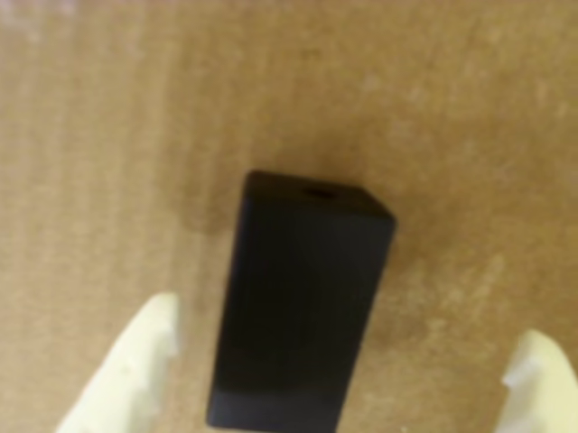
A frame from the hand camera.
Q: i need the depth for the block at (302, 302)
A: About 0.117 m.
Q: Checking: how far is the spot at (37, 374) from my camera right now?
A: About 0.139 m.
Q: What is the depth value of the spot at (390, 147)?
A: About 0.127 m.
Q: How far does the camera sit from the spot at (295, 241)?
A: About 0.114 m.
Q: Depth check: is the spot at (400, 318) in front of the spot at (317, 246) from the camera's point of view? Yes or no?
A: No.
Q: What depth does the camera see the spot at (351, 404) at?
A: About 0.148 m.
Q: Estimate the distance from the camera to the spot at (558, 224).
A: About 0.134 m.
